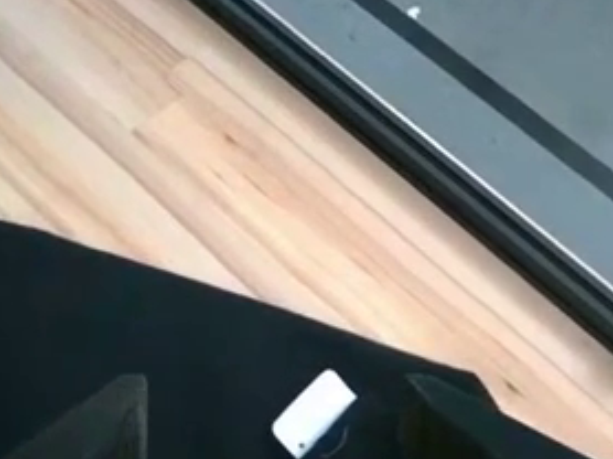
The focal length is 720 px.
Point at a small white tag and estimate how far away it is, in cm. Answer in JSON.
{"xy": [323, 400], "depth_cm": 38.1}
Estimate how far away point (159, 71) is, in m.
0.475
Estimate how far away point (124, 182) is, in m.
0.433
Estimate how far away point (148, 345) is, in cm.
38.5
